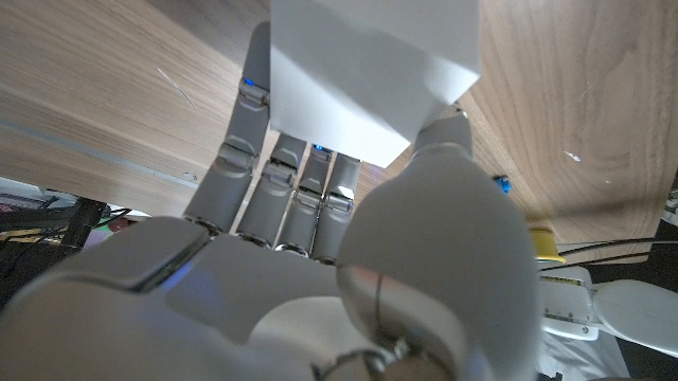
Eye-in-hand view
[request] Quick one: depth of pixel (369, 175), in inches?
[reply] 11.3 in
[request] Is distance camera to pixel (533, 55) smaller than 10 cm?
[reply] No
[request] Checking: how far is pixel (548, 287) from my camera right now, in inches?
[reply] 12.7 in
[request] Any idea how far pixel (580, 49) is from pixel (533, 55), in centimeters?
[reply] 2.3 cm
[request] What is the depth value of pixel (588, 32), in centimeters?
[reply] 12.9 cm
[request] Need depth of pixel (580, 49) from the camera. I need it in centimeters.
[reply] 13.7 cm
